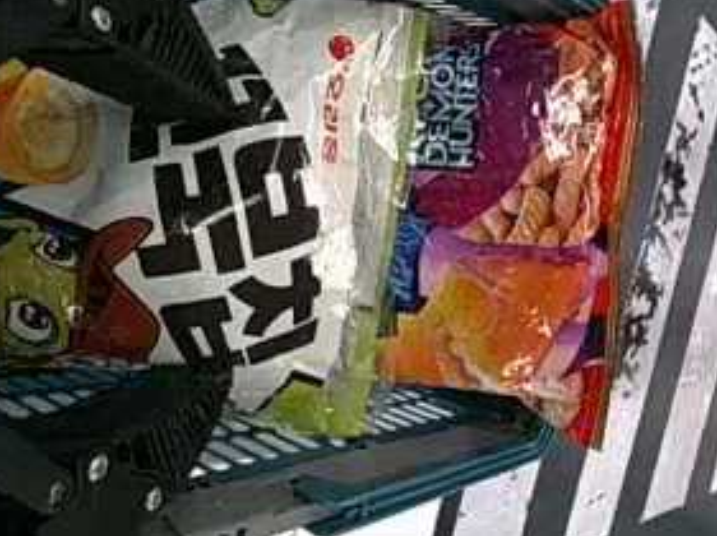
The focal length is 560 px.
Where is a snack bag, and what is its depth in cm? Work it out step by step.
Position in the image: (506, 259)
Edges: (491, 391), (547, 23)
Size in the image = √((547 - 491)² + (391 - 23)²) = 372 px
Real size ≈ 14.2 cm
Depth = focal length × real size / size in the image = 560 × 14.2 / 372 = 21.4 cm
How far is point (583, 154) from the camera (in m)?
0.206
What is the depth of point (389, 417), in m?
0.244
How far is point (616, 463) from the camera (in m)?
2.431
